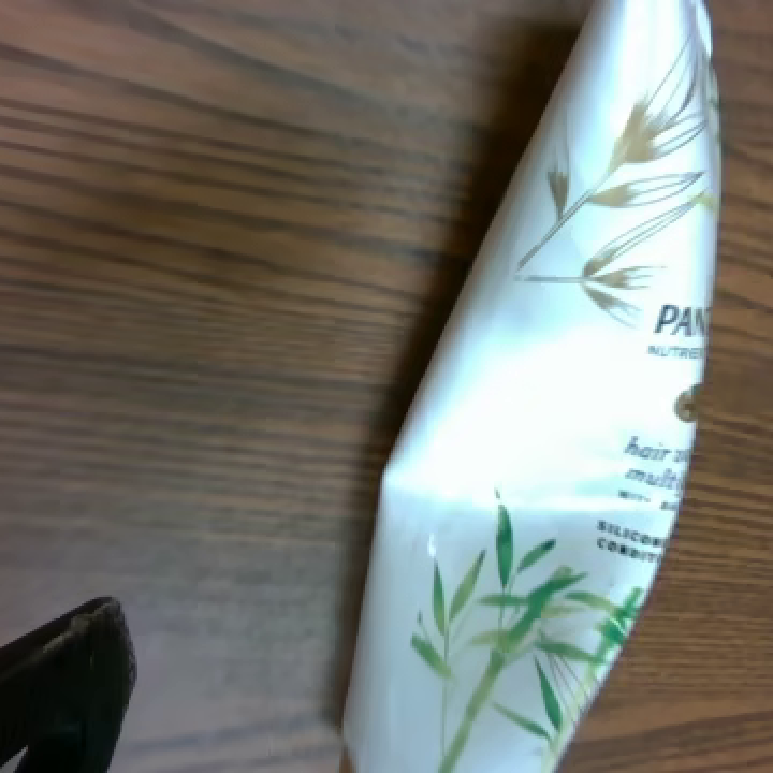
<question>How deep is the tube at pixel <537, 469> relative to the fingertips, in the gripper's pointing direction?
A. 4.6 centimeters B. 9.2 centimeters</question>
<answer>A. 4.6 centimeters</answer>
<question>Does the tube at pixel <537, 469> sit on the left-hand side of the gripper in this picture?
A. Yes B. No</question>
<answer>B. No</answer>
